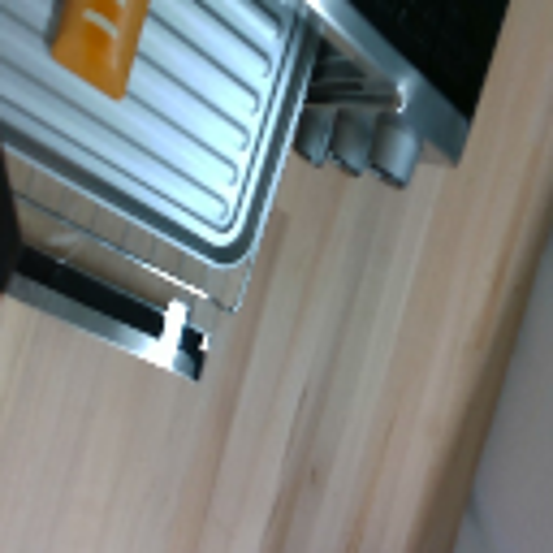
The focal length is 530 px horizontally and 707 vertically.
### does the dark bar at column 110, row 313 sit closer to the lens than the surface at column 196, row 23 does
Nope

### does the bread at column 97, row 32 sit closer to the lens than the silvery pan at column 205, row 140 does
Yep

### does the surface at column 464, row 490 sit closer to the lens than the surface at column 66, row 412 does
Nope

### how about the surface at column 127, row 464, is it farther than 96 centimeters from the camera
Nope

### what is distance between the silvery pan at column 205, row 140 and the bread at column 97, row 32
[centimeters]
9.7 centimeters

